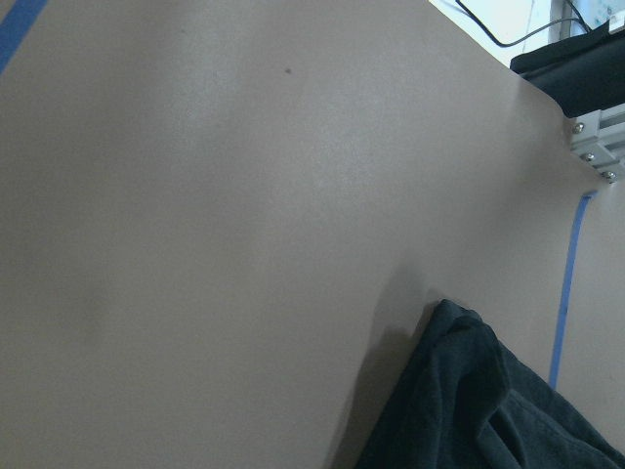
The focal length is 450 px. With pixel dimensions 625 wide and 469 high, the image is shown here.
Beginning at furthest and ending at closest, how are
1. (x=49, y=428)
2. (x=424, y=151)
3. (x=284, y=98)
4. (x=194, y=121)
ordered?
(x=424, y=151), (x=284, y=98), (x=194, y=121), (x=49, y=428)

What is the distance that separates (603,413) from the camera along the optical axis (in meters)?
0.371

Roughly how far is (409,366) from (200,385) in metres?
0.123

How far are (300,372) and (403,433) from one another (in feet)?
0.205

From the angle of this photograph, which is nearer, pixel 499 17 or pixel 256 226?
pixel 256 226

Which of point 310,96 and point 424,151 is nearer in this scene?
point 310,96

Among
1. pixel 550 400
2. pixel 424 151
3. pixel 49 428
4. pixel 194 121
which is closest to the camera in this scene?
pixel 49 428

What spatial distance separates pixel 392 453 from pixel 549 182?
0.255 metres

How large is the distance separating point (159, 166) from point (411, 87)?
180mm

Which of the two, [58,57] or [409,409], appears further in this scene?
[409,409]

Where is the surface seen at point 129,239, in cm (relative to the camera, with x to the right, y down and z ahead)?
(-8.5, 0.1, 21.1)

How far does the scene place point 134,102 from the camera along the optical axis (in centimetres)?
21.9

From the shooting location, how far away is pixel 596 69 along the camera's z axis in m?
0.367

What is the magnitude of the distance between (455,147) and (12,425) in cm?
29.8

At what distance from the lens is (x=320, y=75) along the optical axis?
10.79 inches

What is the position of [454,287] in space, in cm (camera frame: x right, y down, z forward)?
(9.6, 3.4, 30.7)

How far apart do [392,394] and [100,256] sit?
175mm

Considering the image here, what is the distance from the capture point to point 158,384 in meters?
0.210

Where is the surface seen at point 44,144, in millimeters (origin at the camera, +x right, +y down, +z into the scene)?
(-118, -41, 199)

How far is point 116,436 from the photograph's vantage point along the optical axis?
0.652 ft

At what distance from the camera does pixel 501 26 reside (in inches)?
21.15

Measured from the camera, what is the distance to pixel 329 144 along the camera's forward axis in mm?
271

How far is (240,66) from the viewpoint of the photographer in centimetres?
24.9
